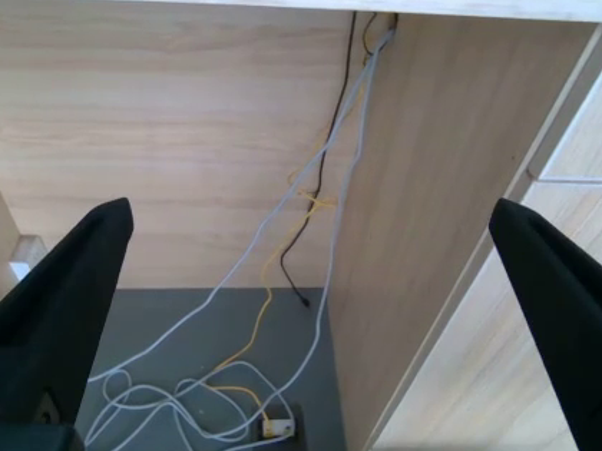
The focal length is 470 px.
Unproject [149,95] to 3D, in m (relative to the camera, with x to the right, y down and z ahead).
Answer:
(-0.270, -0.232, 0.849)

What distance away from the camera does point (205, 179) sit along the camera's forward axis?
98.9cm

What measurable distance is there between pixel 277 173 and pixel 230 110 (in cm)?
17.1

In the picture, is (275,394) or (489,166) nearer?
(489,166)

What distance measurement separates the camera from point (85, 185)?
98.2 centimetres

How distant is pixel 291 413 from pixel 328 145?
58.2 cm

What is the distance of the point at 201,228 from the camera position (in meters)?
1.09

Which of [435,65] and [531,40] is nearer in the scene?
[531,40]

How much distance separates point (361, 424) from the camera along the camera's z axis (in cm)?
89.4

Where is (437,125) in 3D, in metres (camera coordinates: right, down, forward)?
(0.161, -0.117, 0.573)

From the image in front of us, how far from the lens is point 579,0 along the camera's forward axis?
28.2 cm

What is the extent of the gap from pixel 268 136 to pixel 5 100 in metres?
0.48

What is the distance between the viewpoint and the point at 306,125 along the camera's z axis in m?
0.91

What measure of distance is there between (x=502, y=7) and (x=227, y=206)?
822mm

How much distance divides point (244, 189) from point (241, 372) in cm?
42.3

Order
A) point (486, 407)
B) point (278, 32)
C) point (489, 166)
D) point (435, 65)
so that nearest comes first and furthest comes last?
point (489, 166) → point (435, 65) → point (486, 407) → point (278, 32)

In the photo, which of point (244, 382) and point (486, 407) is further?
point (244, 382)

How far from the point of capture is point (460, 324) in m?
0.54

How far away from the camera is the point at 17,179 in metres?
0.96

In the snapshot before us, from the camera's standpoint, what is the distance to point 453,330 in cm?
54.5

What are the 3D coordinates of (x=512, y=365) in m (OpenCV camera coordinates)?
(0.267, 0.178, 0.616)

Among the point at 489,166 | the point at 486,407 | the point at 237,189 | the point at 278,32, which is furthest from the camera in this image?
the point at 237,189

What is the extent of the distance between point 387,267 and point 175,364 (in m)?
0.61
